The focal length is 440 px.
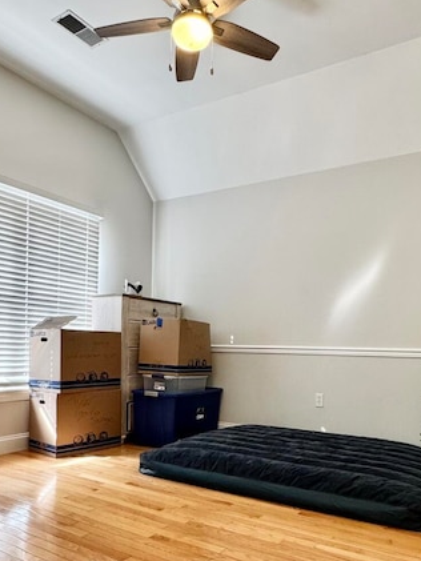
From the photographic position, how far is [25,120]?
4.08 metres

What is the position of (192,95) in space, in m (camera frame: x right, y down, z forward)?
(-0.15, -1.55, 4.26)

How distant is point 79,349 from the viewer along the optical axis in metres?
3.66

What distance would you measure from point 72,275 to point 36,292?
42 cm

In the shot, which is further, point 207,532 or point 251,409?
point 251,409

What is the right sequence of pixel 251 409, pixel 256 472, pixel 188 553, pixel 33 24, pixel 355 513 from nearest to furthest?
1. pixel 188 553
2. pixel 355 513
3. pixel 256 472
4. pixel 33 24
5. pixel 251 409

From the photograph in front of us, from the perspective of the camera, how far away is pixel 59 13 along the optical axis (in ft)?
11.1

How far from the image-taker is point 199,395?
13.2ft

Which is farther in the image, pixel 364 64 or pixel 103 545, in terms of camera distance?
pixel 364 64

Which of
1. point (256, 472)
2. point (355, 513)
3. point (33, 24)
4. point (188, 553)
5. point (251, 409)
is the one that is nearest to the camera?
point (188, 553)

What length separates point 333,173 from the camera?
4076mm

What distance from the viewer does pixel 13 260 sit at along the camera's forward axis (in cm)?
392

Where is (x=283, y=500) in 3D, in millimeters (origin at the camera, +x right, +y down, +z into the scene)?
(417, 1274, 2324)

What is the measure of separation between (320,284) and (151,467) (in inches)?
85.2

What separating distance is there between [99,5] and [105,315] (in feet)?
7.66

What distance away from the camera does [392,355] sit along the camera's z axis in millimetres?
3494

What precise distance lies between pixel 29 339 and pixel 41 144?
170 cm

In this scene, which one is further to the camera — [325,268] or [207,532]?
[325,268]

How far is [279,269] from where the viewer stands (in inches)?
167

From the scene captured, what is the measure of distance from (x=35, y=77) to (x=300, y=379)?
341 cm

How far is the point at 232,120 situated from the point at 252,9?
3.88 ft

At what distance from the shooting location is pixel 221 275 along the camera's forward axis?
457 cm

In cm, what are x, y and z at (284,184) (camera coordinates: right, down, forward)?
(70, -83, 434)
